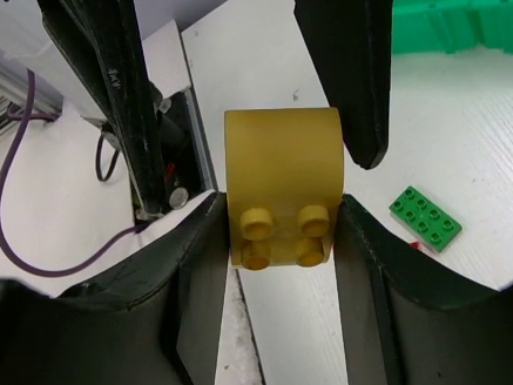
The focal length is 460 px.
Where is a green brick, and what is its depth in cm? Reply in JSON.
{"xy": [414, 209], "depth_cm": 44.1}
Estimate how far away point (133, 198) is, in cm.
64.9
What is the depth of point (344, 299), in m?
0.121
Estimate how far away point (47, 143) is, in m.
0.839
